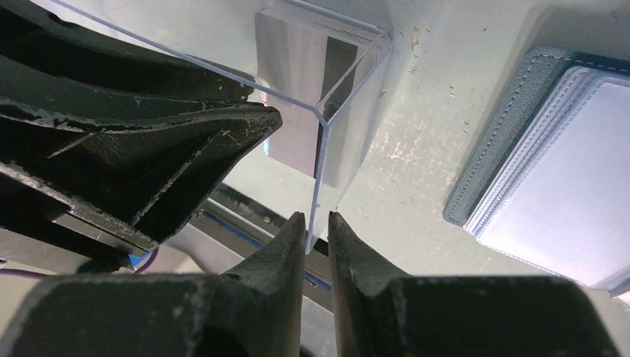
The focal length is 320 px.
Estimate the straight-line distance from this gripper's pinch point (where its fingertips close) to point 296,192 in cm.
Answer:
10.0

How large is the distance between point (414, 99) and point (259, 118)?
0.070 meters

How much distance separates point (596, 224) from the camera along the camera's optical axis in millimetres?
125

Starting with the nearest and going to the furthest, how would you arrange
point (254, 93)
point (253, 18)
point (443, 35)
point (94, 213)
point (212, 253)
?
1. point (94, 213)
2. point (443, 35)
3. point (253, 18)
4. point (254, 93)
5. point (212, 253)

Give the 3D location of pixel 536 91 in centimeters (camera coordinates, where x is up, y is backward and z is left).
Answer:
(3.1, -11.1, -7.7)

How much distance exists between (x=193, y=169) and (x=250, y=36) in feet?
0.252

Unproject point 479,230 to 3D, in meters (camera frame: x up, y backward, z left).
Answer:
(-0.025, -0.159, -0.081)

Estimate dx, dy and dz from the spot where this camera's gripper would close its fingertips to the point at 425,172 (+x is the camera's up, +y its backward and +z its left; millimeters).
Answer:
(21, -20, -58)

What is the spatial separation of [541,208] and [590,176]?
0.076 ft

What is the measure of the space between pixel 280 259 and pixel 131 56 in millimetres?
96

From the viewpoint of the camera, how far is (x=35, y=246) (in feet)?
0.314

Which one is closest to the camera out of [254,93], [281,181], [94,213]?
[94,213]

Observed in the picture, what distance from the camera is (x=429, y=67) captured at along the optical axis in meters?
0.131

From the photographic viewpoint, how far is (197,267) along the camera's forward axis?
550mm

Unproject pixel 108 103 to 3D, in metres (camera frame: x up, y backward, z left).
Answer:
(0.023, -0.093, 0.061)

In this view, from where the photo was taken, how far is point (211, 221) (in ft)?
1.221

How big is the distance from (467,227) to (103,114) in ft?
0.536

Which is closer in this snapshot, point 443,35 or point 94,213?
point 94,213

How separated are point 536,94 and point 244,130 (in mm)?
114

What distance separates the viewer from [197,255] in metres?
0.524

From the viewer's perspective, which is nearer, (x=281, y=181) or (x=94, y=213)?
(x=94, y=213)

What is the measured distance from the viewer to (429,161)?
0.163 m

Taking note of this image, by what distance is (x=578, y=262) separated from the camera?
0.464 feet

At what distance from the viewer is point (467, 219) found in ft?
0.562

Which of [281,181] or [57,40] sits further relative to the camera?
[281,181]

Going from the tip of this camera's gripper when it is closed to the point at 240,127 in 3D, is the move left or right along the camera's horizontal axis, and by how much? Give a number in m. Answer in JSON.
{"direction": "left", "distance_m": 0.033}

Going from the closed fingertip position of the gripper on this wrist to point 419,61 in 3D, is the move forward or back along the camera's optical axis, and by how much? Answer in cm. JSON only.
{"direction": "back", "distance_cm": 1.8}
